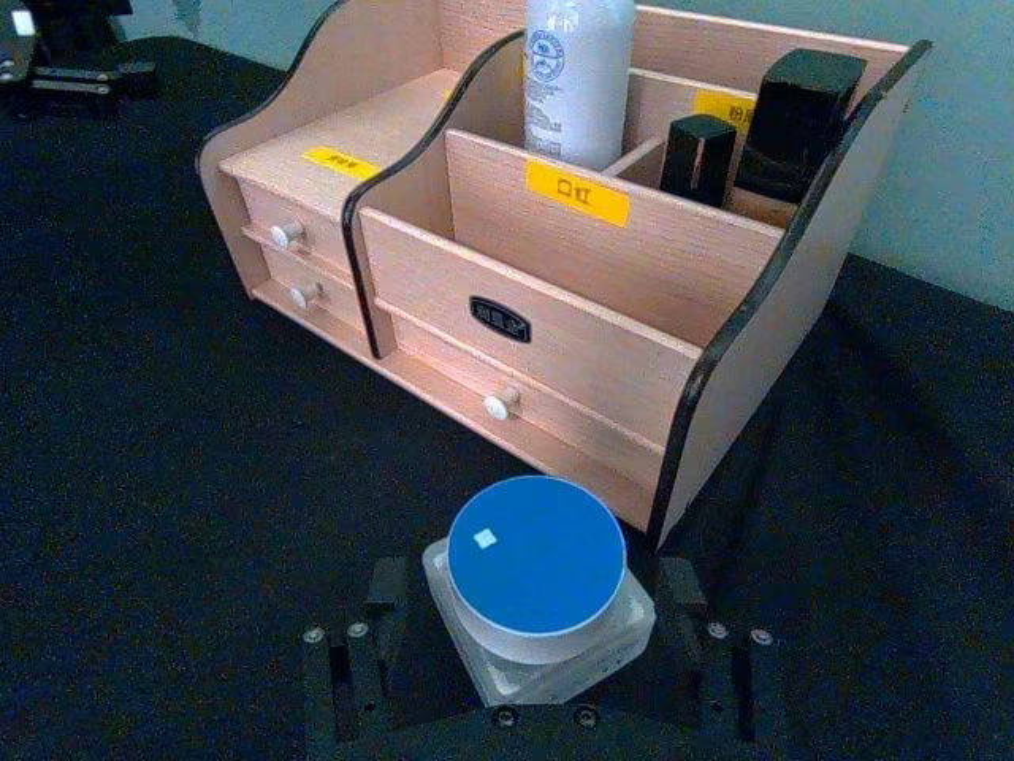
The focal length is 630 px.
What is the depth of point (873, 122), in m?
0.220
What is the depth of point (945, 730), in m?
0.196
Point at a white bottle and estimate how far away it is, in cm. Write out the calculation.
Position in the image: (579, 40)
Edge pixels: (524, 79), (626, 85)
Size in the image = √((626 - 524)² + (85 - 79)²) = 102 px
True size ≈ 4.2 cm
Depth = focal length × true size / size in the image = 630 × 4.2 / 102 = 25.9 cm
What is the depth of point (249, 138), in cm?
33.0
